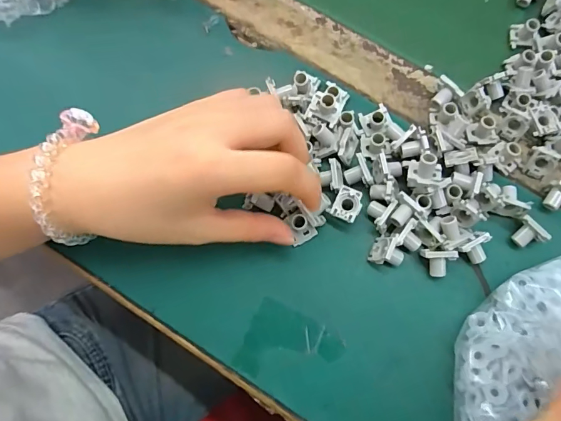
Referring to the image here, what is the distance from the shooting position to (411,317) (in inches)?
9.72

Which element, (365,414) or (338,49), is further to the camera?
(338,49)

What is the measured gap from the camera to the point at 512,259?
0.250 metres

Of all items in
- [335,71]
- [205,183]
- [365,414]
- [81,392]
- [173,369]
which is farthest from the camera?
[173,369]

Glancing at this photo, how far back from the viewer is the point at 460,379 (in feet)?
0.735

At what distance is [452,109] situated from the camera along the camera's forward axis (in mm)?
261

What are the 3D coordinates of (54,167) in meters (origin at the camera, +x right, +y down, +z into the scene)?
(-0.113, -0.021, 0.219)

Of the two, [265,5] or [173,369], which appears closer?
[265,5]

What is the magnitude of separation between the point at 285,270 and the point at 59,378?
0.802 ft

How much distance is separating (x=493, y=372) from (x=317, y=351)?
0.105m

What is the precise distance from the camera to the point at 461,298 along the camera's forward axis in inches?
9.67

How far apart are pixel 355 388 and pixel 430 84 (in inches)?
8.54

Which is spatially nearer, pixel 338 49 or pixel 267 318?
pixel 267 318

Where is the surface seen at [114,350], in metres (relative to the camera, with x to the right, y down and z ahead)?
(-0.161, 0.139, 0.414)

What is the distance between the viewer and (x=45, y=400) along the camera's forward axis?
0.342 meters

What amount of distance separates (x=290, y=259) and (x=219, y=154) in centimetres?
9.6

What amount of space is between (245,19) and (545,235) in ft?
0.856

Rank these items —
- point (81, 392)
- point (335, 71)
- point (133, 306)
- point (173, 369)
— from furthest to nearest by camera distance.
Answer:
point (173, 369)
point (81, 392)
point (335, 71)
point (133, 306)

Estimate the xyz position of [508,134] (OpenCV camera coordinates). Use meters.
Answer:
(0.160, -0.053, 0.267)

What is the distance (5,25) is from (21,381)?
10.86 inches

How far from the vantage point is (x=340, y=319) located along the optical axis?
0.250 m

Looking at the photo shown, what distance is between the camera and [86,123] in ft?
0.772

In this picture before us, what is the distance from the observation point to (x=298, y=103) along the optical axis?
0.894 ft
